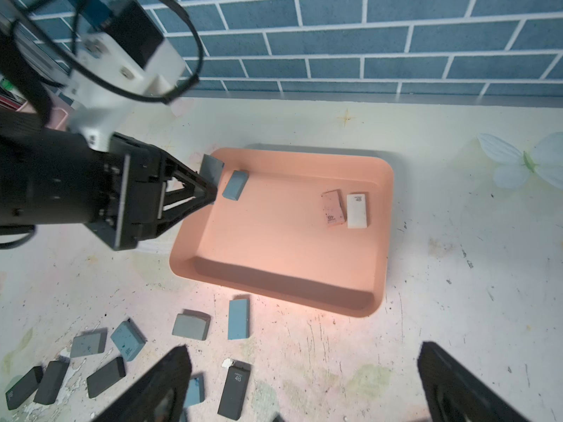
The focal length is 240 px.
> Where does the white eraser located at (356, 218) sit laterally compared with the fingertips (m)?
It comes to 0.079 meters to the right.
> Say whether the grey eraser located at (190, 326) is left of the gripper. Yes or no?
yes
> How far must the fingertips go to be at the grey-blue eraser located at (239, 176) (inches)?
The gap is 12.7 inches.
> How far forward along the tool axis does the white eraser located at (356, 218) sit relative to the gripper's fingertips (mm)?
The white eraser located at (356, 218) is 227 millimeters ahead.
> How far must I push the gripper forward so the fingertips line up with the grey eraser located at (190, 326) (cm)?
Something like 15.4 centimeters.
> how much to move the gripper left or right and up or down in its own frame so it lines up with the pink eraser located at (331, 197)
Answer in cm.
Aligning the claw with the pink eraser located at (331, 197) in gripper coordinates takes 4.7 centimeters to the right and 4.1 centimeters down.
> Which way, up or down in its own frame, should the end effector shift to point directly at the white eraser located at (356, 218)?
In gripper coordinates, pointing straight at the white eraser located at (356, 218) requires the gripper to move down.
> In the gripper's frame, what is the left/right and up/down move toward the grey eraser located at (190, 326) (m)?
The alignment correction needed for the grey eraser located at (190, 326) in the gripper's frame is 0.140 meters to the left and 0.168 meters down.
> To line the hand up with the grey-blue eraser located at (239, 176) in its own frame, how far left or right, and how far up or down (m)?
To center the grey-blue eraser located at (239, 176) on the tool axis, the gripper moves 0.095 meters to the left and 0.028 meters down.
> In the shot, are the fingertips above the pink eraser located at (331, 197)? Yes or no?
No.
